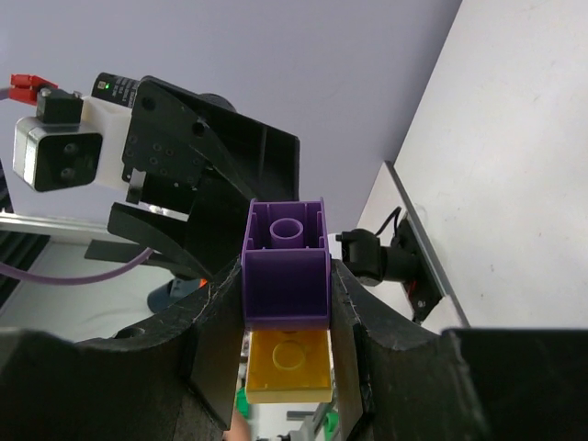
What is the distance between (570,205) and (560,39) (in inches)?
7.61

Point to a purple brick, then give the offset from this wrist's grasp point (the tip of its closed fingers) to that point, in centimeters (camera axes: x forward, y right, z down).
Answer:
[285,266], offset (-1.9, 0.0, -0.1)

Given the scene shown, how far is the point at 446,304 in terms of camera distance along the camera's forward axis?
1.780 feet

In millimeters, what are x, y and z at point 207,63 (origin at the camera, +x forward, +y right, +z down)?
(701, -184, -302)

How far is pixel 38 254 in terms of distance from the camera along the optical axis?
2.976m

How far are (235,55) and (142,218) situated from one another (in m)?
0.553

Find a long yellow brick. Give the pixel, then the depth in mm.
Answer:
(287, 367), 136 mm

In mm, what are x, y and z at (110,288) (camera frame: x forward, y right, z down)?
(3062, -1630, 593)

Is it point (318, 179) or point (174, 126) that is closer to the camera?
point (174, 126)

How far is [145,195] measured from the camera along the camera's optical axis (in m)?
0.262

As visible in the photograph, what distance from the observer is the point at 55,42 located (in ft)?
2.186

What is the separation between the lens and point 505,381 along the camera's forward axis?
0.031m

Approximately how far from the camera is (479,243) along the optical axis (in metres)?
0.497

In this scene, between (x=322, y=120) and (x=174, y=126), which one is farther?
(x=322, y=120)

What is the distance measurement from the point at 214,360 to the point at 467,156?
1.815 ft

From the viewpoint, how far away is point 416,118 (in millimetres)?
739

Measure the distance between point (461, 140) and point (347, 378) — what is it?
57.5 centimetres

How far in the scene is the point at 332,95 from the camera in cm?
75.3

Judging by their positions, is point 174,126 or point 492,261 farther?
point 492,261
